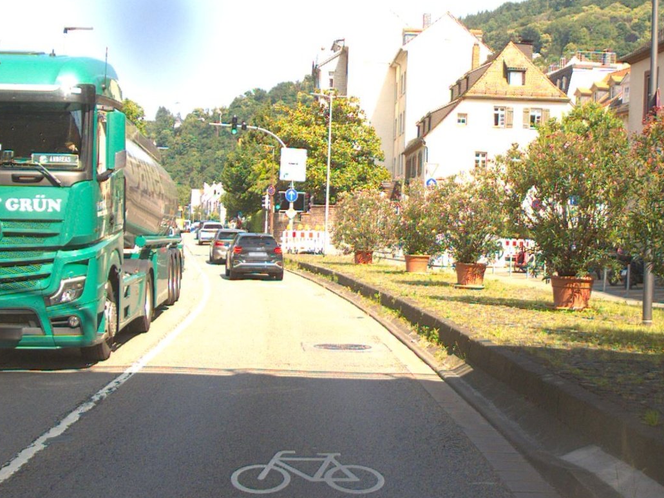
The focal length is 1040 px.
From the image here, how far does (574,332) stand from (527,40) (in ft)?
213

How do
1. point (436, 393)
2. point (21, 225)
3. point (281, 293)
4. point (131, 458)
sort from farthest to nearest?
point (281, 293) → point (21, 225) → point (436, 393) → point (131, 458)

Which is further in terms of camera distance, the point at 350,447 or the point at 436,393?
the point at 436,393

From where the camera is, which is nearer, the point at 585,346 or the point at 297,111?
the point at 585,346

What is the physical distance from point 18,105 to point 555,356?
6.71 meters

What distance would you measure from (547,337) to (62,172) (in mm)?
5997

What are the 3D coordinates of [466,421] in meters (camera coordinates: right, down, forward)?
(1.18, 1.43, 9.08)

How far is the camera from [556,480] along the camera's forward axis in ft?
22.1

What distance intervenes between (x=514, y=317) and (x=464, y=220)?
9.77 metres

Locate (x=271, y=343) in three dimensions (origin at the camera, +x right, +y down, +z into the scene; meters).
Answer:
(-0.90, 1.33, 15.45)

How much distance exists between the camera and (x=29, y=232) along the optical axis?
11987 mm

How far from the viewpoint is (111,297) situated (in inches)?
513

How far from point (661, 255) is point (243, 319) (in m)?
9.76

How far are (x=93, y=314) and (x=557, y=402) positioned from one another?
5998 millimetres

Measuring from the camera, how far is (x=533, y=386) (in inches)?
365

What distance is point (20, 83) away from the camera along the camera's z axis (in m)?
12.3

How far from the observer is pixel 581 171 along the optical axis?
17521mm

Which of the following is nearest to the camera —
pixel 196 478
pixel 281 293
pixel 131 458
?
pixel 196 478

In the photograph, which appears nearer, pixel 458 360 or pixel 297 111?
pixel 458 360

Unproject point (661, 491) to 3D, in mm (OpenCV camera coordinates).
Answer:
(1819, 1276, 5738)

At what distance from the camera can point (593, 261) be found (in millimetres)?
18347

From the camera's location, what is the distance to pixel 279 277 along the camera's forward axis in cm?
3422

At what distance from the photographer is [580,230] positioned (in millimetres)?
17878
